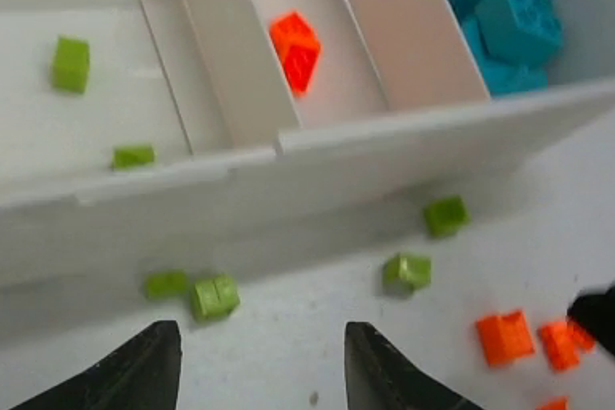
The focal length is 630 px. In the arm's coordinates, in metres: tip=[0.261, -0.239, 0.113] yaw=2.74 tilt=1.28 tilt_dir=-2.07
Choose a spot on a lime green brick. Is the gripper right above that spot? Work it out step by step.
Lime green brick: at (165, 285)
Where the gripper would land: (199, 407)
Offset right in the image ~ -0.017 m
Offset up in the image ~ 0.046 m
Image right, in the arm's axes = (cos(yaw), sin(yaw)) = (cos(2.74), sin(2.74)) = (-0.920, 0.391)
Image up, in the arm's axes = (-sin(yaw), cos(yaw)) = (-0.391, -0.920)
Move = offset right * image right + offset up * image up = -0.017 * (-0.920, 0.391) + 0.046 * (-0.391, -0.920) = (-0.002, -0.049) m
Target = tip + move = (0.261, -0.239) + (-0.002, -0.049) = (0.259, -0.288) m
Length of the move = sqrt((-0.002)**2 + (-0.049)**2) = 0.049 m
Lined up (within 0.02 m)? 0.049 >= 0.02, so no
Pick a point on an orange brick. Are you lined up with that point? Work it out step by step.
Orange brick: at (506, 341)
Where the gripper would land: (199, 407)
Offset right in the image ~ 0.136 m
Offset up in the image ~ 0.032 m
Image right, in the arm's axes = (cos(yaw), sin(yaw)) = (cos(2.74), sin(2.74)) = (-0.920, 0.391)
Image up, in the arm's axes = (-sin(yaw), cos(yaw)) = (-0.391, -0.920)
Move = offset right * image right + offset up * image up = 0.136 * (-0.920, 0.391) + 0.032 * (-0.391, -0.920) = (-0.138, 0.024) m
Target = tip + move = (0.261, -0.239) + (-0.138, 0.024) = (0.123, -0.215) m
Length of the move = sqrt((-0.138)**2 + 0.024**2) = 0.140 m
Lined up (within 0.02 m)? 0.140 >= 0.02, so no
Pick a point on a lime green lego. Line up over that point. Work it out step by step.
Lime green lego: at (72, 58)
Where the gripper would land: (199, 407)
Offset right in the image ~ -0.063 m
Offset up in the image ~ 0.138 m
Image right, in the arm's axes = (cos(yaw), sin(yaw)) = (cos(2.74), sin(2.74)) = (-0.920, 0.391)
Image up, in the arm's axes = (-sin(yaw), cos(yaw)) = (-0.391, -0.920)
Move = offset right * image right + offset up * image up = -0.063 * (-0.920, 0.391) + 0.138 * (-0.391, -0.920) = (0.004, -0.152) m
Target = tip + move = (0.261, -0.239) + (0.004, -0.152) = (0.265, -0.391) m
Length of the move = sqrt(0.004**2 + (-0.152)**2) = 0.152 m
Lined up before moving (within 0.02 m)? 0.152 >= 0.02, so no
